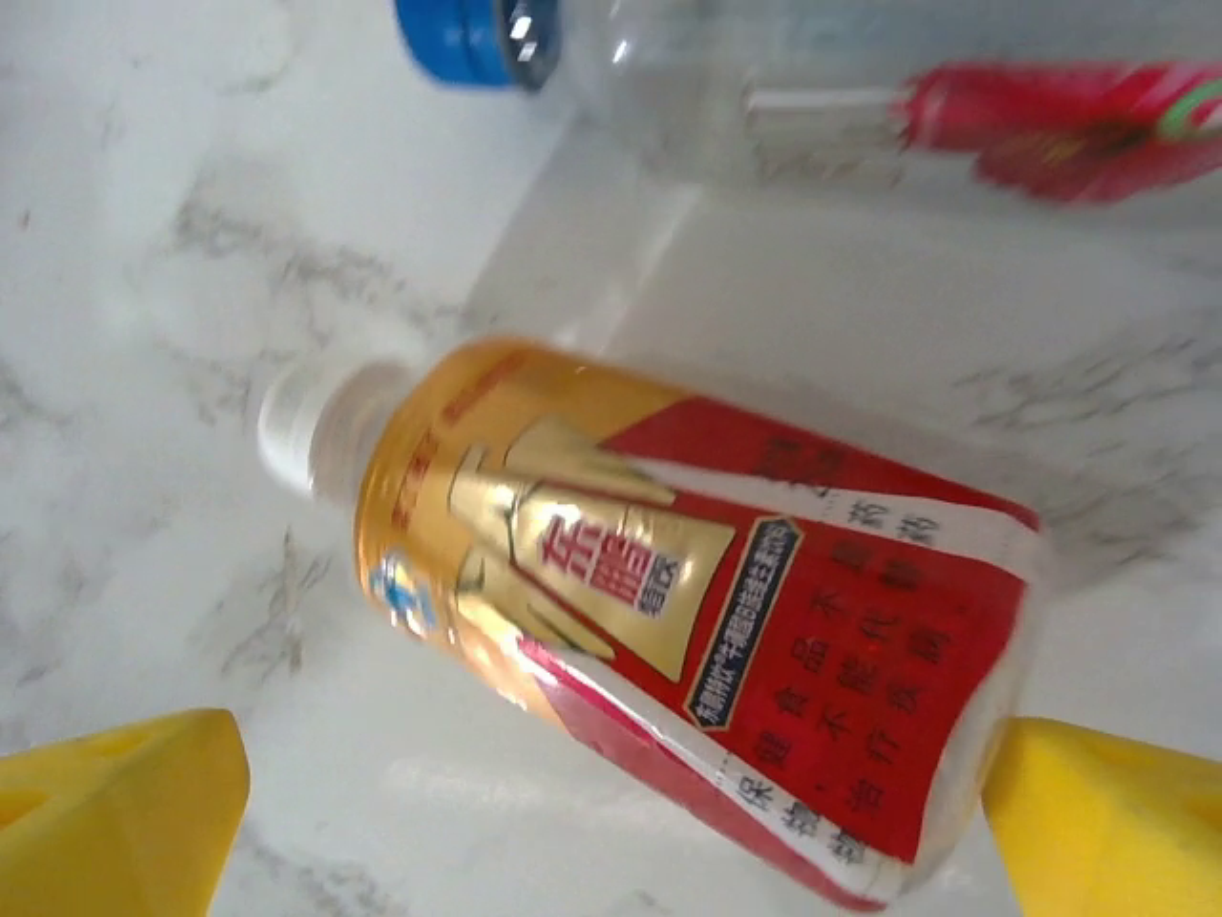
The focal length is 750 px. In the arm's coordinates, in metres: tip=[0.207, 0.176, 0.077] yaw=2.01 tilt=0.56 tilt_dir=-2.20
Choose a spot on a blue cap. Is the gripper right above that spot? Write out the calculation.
Blue cap: at (468, 39)
Spot straight below the gripper: (708, 656)
Offset right in the picture ≈ -0.036 m
Offset up in the picture ≈ 0.115 m
Picture right, in the arm's axes = (cos(yaw), sin(yaw)) = (cos(2.01), sin(2.01)) = (-0.425, 0.905)
Picture up, in the arm's axes = (-sin(yaw), cos(yaw)) = (-0.905, -0.425)
Move = offset right × picture right + offset up × picture up = -0.036 × (-0.425, 0.905) + 0.115 × (-0.905, -0.425) = (-0.089, -0.081) m
Goal = tip + move = (0.207, 0.176) + (-0.089, -0.081) = (0.118, 0.095) m
Distance to move = √((-0.089)² + (-0.081)²) = 0.120 m
Lined up (within 0.02 m)? 0.120 ≥ 0.02, so no
